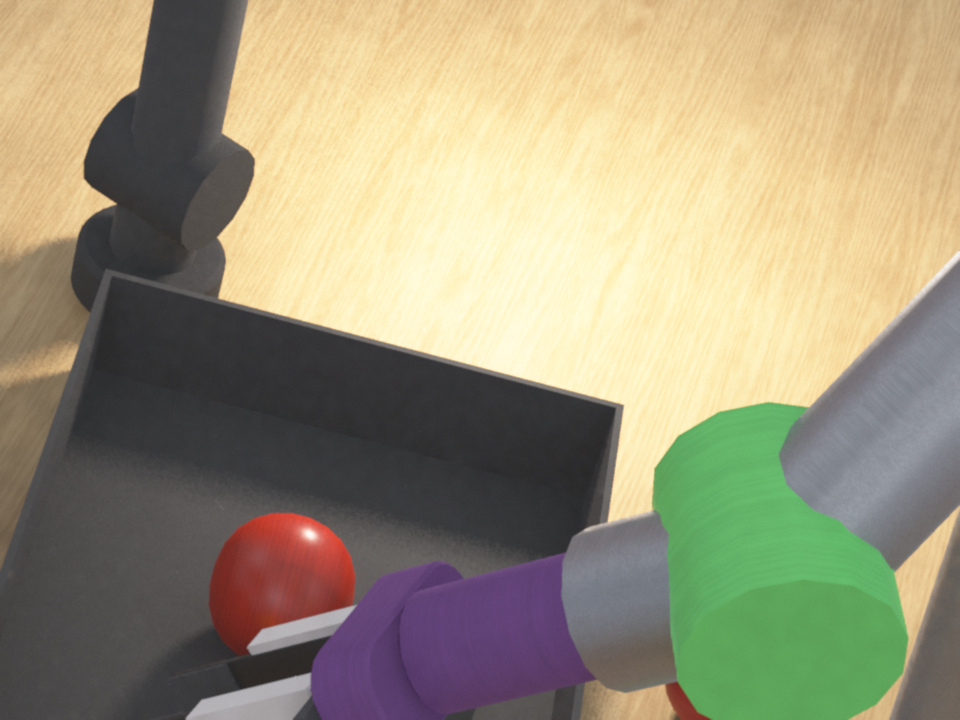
**Which is further into the scene, the spot at x=424, y=679 or the spot at x=637, y=137?**
The spot at x=637, y=137.

**The spot at x=110, y=600 — depth, in metres?**
Approx. 1.68 meters.

**What's the as-the-crow-flies distance from the spot at x=637, y=137 to the spot at x=151, y=385, in metres?**
Approx. 0.44 meters.

**Any idea how far the spot at x=98, y=491 is from the spot at x=579, y=456, in metres?**
Approx. 0.27 meters.

**Along the viewing direction, how far away is the spot at x=151, y=385, in metres?**
Approx. 1.81 meters.

**camera to the spot at x=787, y=392 distance pls
In metres, please.**
Approx. 1.94 meters.

**Checking: how far is the spot at x=98, y=491 from my camera right now, in metres?**
Approx. 1.74 meters.

**How far away from the viewer does the spot at x=579, y=456 sit, in metres?**
Approx. 1.81 meters.

